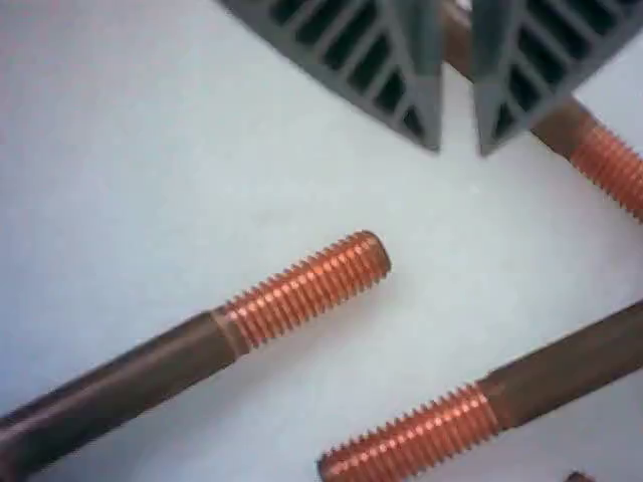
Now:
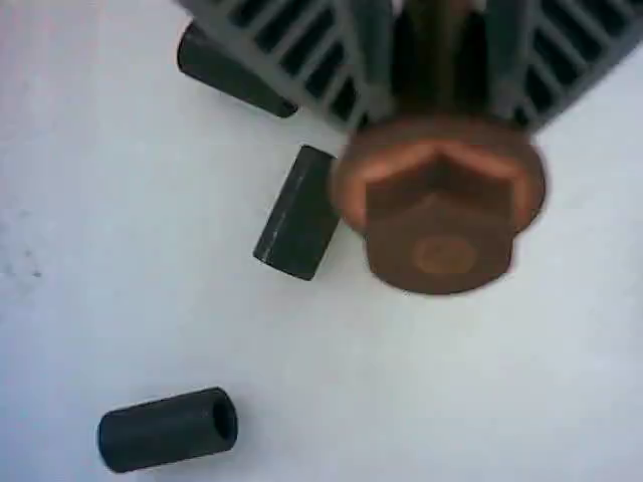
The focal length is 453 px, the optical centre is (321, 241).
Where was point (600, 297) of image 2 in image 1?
out of view
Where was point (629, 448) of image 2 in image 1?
out of view
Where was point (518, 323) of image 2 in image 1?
out of view
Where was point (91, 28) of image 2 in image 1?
out of view
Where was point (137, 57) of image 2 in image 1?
out of view
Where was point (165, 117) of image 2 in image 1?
out of view
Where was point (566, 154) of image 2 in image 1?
out of view
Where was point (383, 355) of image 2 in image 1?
out of view
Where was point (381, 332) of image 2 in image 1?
out of view
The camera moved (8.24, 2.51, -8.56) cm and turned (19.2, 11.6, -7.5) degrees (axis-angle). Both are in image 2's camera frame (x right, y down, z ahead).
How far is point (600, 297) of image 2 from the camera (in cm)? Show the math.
Same point in image 1: out of view, so can't triangulate
Depth ≈ 30.9 cm
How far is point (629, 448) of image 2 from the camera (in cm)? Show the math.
Same point in image 1: out of view, so can't triangulate
Depth ≈ 31.7 cm
